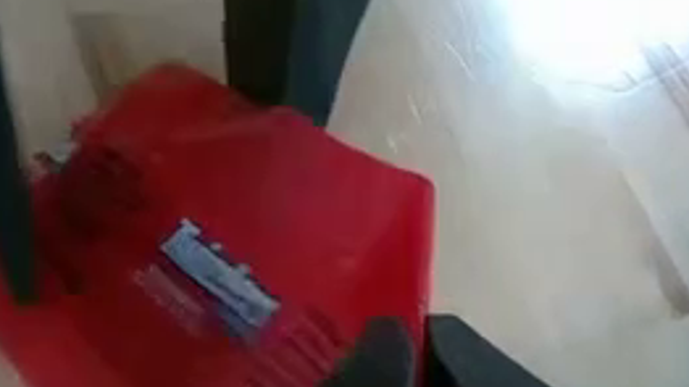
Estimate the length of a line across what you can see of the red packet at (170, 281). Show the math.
Actual span ≈ 6.6 cm
Edge pixels: (33, 385), (348, 148)
Span in pixels = √((348 - 33)² + (385 - 148)²) = 394 px
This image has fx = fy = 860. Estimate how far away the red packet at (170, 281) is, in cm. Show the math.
Distance = focal length · actual span / span in pixels = 860 · 6.6 / 394 = 14.4 cm
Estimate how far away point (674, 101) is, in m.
0.257
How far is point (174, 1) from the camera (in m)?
0.206
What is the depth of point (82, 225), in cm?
14.7
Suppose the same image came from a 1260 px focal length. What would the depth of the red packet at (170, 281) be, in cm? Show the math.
Distance = focal length · actual span / span in pixels = 1260 · 6.6 / 394 = 21.1 cm
